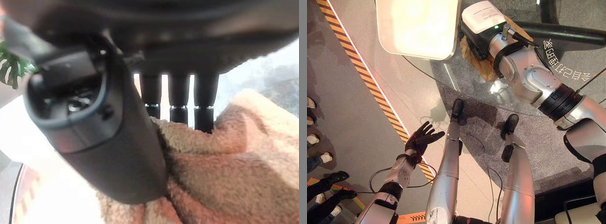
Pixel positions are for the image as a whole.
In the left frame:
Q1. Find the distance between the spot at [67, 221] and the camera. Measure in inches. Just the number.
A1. 6.6

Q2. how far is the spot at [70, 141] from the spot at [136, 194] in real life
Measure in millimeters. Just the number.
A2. 35

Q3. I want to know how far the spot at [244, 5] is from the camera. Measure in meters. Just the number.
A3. 0.043

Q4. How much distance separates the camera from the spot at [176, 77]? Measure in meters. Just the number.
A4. 0.107

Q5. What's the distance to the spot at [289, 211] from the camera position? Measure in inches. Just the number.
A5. 2.7

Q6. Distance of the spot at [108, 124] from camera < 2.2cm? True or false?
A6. false

